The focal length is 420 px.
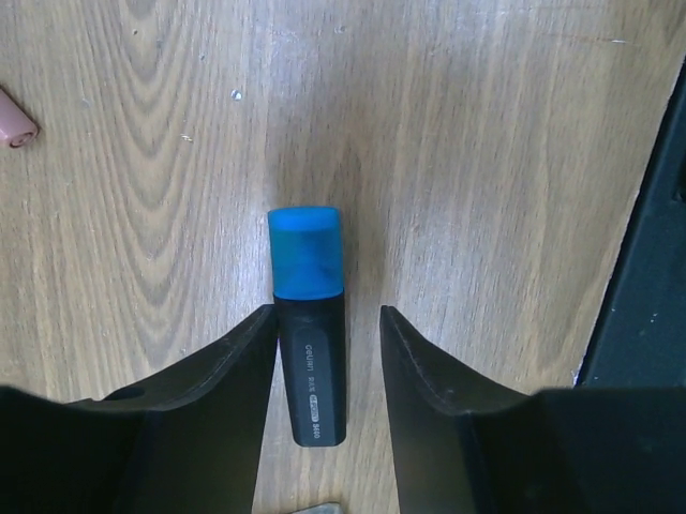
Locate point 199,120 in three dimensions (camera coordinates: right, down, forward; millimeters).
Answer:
(-54, -52, 153)

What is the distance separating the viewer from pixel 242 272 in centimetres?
17.1

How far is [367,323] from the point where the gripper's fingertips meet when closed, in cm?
3.4

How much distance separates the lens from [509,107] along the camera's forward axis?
152mm

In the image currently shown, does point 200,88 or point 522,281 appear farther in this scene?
point 522,281

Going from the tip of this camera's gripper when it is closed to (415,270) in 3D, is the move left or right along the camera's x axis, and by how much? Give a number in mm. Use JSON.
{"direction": "right", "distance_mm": 35}

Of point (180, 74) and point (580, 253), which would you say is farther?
point (580, 253)

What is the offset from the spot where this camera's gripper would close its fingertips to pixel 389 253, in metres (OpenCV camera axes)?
(0.024, -0.022, 0.020)

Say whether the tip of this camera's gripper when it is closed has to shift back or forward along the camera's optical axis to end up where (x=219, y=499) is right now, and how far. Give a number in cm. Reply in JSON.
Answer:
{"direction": "back", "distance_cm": 7.0}

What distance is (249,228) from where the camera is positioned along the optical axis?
0.166m

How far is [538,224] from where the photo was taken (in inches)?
6.50

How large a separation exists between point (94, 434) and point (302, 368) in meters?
0.126

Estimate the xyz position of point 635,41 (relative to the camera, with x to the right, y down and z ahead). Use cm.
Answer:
(10.1, -7.7, 14.5)

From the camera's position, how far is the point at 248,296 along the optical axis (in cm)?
17.5

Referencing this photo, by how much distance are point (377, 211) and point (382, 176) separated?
1.4 cm

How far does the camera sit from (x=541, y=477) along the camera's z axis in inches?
1.23

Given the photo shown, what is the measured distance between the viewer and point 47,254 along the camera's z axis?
0.555 feet

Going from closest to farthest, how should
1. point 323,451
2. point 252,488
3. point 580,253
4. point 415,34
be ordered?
point 252,488, point 415,34, point 580,253, point 323,451

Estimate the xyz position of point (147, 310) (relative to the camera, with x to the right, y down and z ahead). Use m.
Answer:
(-0.084, 0.020, 0.177)

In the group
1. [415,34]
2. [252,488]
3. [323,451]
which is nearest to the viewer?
[252,488]

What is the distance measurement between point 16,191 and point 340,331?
5.40 inches

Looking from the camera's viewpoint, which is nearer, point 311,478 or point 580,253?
point 580,253

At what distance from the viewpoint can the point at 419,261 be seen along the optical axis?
17.0cm

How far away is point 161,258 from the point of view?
170 millimetres

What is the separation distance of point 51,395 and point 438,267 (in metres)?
0.183

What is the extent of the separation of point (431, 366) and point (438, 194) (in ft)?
0.292

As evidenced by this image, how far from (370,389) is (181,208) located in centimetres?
11.1
